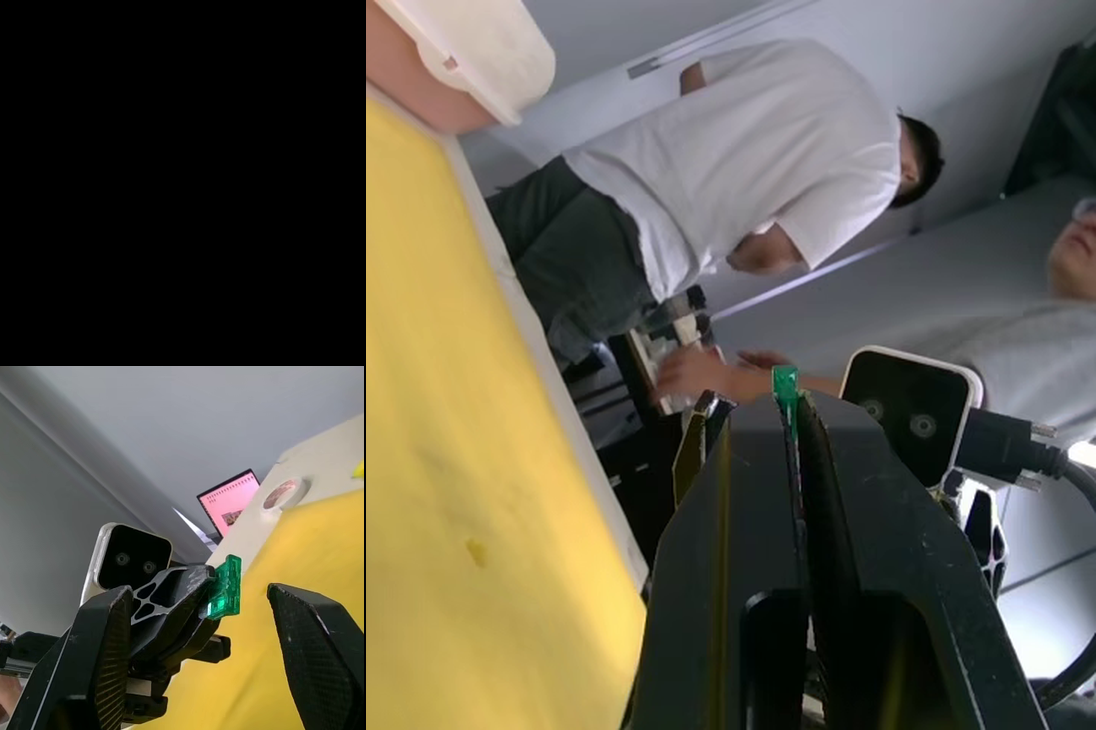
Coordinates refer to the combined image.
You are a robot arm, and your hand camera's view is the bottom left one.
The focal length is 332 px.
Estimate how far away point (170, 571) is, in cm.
12.4
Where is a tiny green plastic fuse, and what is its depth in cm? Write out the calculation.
Location: (223, 589)
Endpoints: (223, 616), (225, 560)
Size in pixels = sqrt((225 - 223)**2 + (616 - 560)**2) = 56 px
Physical size ~ 1.7 cm
Distance from the camera = focal length * physical size / size in pixels = 332 * 1.7 / 56 = 10.1 cm
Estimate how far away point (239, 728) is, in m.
0.31
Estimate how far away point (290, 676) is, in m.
0.10
